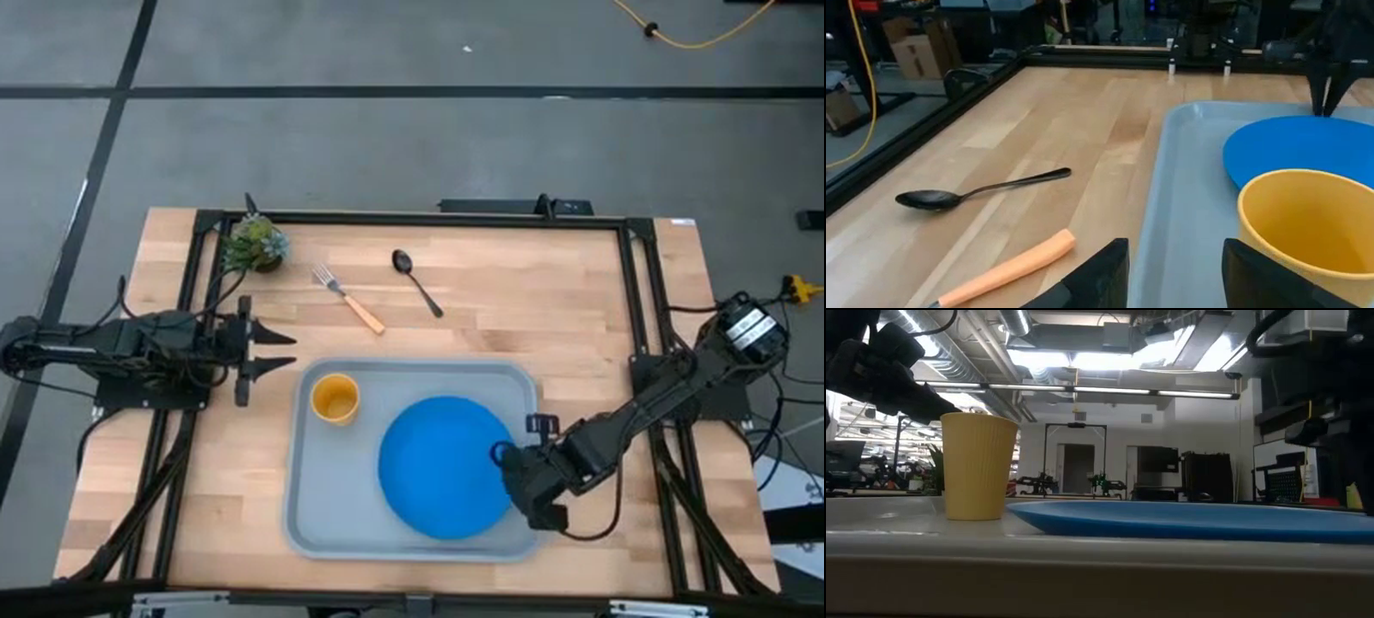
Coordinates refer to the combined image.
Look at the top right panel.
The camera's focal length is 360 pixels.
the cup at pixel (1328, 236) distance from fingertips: 5.5in
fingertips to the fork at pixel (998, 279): left 4.7in; down 3.8in; forward 5.1in
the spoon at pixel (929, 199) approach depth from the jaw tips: 8.6in
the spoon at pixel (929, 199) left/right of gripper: left
